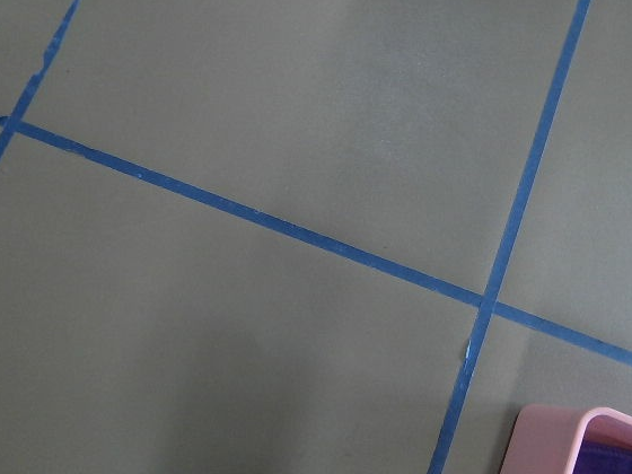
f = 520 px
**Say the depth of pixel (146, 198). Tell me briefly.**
40.5 cm, roughly.

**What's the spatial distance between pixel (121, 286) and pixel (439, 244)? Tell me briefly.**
I get 24.5 cm.

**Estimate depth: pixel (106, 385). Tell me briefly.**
Close to 38.2 cm.

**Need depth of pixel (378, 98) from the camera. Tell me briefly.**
42.4 cm from the camera.

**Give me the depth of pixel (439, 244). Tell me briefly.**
Around 40.4 cm.

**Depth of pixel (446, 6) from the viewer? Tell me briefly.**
Around 43.9 cm.

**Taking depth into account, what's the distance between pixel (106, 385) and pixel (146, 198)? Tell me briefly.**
Just about 14.2 cm.

